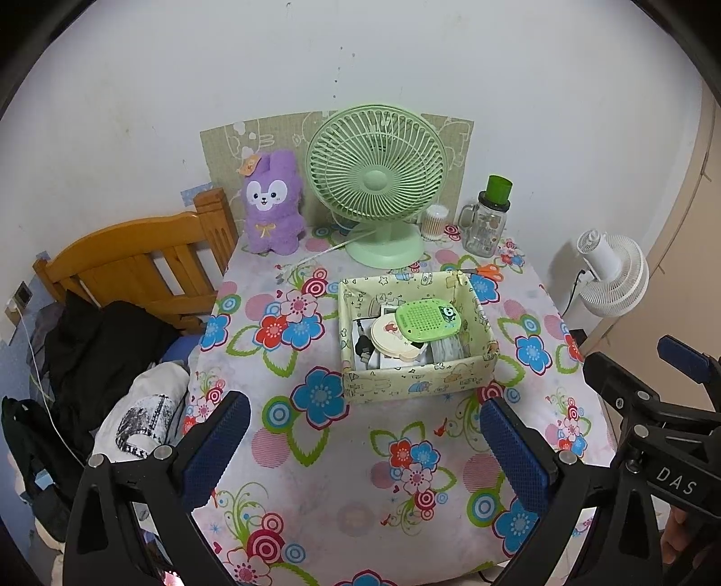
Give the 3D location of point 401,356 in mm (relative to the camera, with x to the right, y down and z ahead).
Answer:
(49, 53, 352)

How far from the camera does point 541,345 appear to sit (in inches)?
17.27

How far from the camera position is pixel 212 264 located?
69.7 centimetres

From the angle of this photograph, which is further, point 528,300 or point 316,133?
point 528,300

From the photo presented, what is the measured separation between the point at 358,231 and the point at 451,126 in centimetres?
32.8

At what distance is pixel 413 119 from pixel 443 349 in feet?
1.080

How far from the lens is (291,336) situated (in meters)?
0.452

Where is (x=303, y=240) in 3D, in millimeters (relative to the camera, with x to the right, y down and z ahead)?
(-140, -174, 621)

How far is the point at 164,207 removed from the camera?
53.9cm

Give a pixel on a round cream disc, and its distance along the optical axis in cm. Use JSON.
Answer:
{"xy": [390, 337], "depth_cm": 36.9}

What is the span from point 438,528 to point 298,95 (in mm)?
753

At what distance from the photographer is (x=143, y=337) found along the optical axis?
66.7cm

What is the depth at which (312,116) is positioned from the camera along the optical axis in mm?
450

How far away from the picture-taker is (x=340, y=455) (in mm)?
332

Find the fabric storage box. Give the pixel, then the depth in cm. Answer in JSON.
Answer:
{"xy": [419, 386], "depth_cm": 34.0}

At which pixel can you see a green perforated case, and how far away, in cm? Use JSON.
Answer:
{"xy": [428, 319], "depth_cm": 38.1}

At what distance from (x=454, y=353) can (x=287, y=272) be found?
362 millimetres

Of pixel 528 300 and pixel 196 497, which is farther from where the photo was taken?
pixel 528 300

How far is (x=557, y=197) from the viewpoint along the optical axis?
61.5 centimetres

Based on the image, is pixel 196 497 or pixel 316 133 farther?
pixel 316 133
